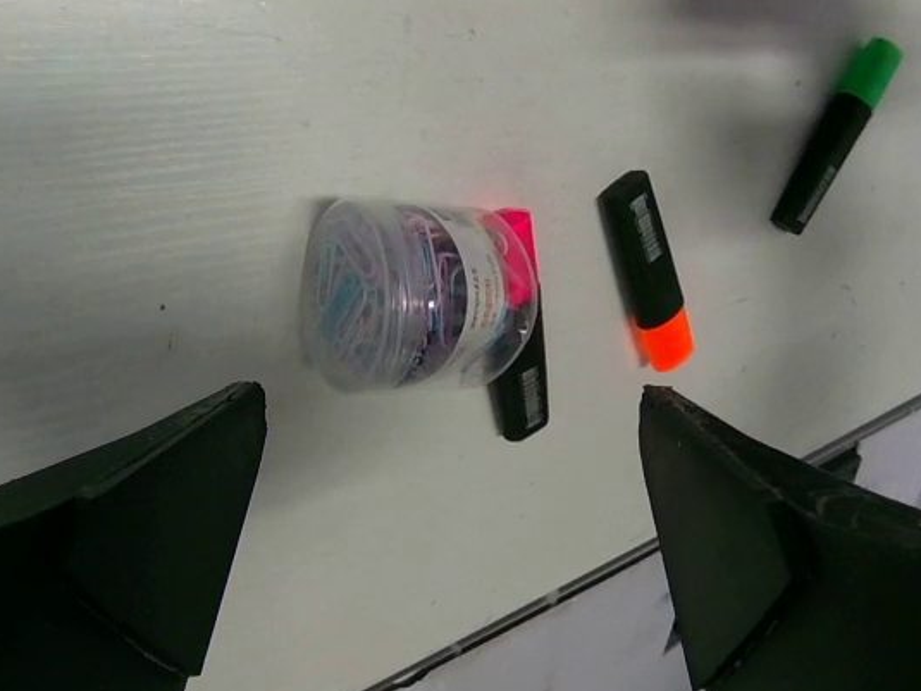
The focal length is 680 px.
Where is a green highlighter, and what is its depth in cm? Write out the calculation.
Position in the image: (866, 80)
Edges: (782, 230), (888, 40)
Apparent size = √((888 − 782)² + (230 − 40)²) = 218 px
Real size ≈ 10.7 cm
Distance = focal length × real size / apparent size = 680 × 10.7 / 218 = 33.4 cm
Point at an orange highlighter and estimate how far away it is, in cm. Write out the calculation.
Position in the image: (644, 266)
Edges: (620, 279), (674, 263)
Apparent size = √((674 − 620)² + (279 − 263)²) = 56 px
Real size ≈ 2.6 cm
Distance = focal length × real size / apparent size = 680 × 2.6 / 56 = 31.6 cm
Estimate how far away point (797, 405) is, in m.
0.473
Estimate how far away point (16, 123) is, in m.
0.165
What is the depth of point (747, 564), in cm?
8.9
